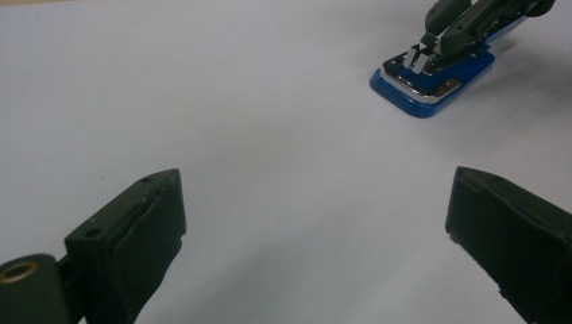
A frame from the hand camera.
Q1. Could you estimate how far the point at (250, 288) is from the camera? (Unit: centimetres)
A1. 13

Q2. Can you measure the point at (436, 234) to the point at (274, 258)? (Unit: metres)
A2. 0.09

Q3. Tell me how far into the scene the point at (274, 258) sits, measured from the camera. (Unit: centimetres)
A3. 14

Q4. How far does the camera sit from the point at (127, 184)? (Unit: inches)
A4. 6

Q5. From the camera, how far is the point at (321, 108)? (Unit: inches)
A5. 9

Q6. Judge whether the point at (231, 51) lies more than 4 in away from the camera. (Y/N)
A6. Y

